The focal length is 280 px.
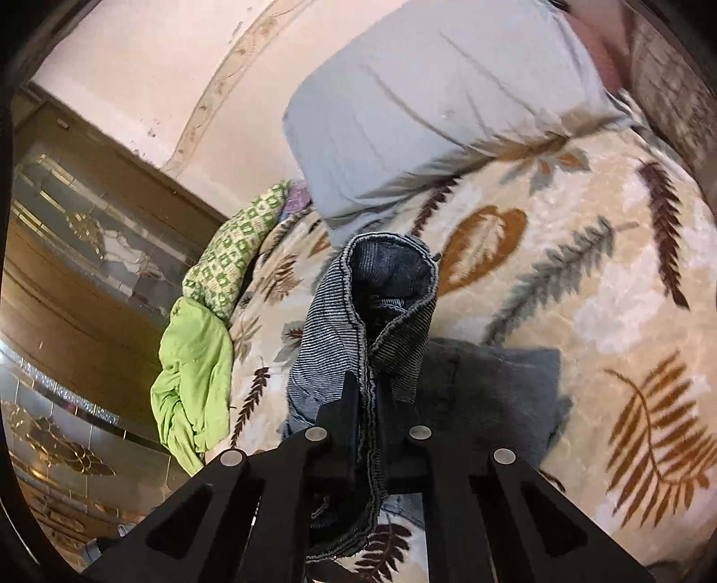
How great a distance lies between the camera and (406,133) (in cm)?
38.0

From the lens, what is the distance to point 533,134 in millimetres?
281

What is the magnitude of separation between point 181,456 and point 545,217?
91.5 cm

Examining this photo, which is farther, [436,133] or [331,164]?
[331,164]

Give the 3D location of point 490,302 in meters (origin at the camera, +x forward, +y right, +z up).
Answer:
(0.292, 0.145, 0.004)

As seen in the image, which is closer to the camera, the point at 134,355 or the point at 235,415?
the point at 235,415

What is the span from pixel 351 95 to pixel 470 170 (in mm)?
257

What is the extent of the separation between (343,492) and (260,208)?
83.2cm

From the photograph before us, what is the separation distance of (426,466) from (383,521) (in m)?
0.251

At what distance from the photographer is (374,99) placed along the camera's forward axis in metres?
0.380

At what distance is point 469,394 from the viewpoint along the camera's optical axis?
226 mm

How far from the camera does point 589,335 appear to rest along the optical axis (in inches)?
7.62

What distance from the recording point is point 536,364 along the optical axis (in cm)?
19.6

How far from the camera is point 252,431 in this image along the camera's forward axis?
17.73 inches

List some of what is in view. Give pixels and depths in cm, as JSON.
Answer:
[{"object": "bedspread", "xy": [583, 278], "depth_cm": 22.0}, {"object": "grey pillow", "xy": [439, 112], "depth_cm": 33.4}, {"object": "pants", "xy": [489, 386], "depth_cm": 21.6}]

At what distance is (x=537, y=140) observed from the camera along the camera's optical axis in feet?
0.950

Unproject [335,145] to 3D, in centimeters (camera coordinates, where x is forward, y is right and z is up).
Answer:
(45.8, -5.2, 30.4)

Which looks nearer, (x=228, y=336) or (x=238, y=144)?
(x=228, y=336)
